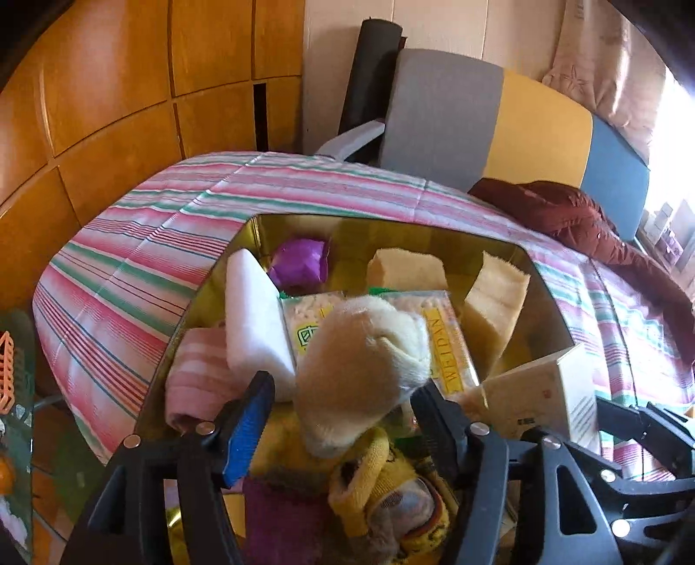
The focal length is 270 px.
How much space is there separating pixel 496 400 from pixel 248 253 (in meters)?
0.183

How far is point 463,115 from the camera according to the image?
0.662 metres

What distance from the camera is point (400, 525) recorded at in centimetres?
8.1

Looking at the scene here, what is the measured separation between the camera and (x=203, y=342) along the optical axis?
143 millimetres

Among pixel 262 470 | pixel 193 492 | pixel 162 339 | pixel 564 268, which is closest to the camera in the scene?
pixel 193 492

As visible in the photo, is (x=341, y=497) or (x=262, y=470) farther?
(x=262, y=470)

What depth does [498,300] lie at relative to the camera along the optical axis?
164mm

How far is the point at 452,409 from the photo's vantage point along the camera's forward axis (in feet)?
0.278

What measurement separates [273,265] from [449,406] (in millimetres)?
183

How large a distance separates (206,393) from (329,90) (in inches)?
53.50

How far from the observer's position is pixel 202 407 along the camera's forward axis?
0.117 m

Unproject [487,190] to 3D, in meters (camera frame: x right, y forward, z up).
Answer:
(0.252, 0.384, 0.196)

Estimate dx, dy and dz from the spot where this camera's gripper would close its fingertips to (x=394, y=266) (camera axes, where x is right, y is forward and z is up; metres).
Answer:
(0.041, 0.075, 0.064)

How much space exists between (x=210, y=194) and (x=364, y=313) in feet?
1.265

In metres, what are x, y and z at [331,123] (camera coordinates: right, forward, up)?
(-0.049, 1.094, 0.883)

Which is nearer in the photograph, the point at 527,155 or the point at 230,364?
the point at 230,364

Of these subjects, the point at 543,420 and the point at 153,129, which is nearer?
the point at 543,420

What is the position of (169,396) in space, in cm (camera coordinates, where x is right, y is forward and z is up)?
(-9.5, 11.9, -5.1)

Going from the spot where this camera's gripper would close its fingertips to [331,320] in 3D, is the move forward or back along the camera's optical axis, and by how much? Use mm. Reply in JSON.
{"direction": "back", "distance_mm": 24}

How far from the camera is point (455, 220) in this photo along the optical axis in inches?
13.09

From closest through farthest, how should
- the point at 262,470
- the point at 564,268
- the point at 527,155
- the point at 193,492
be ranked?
1. the point at 193,492
2. the point at 262,470
3. the point at 564,268
4. the point at 527,155

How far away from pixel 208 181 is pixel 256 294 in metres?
0.370

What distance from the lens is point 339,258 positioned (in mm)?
259

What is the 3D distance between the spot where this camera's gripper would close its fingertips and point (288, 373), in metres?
0.030

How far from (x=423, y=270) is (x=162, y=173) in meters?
0.593

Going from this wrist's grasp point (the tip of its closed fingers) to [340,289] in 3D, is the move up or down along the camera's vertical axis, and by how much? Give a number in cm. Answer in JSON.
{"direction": "up", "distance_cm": 4.7}

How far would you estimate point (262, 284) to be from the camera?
0.170m
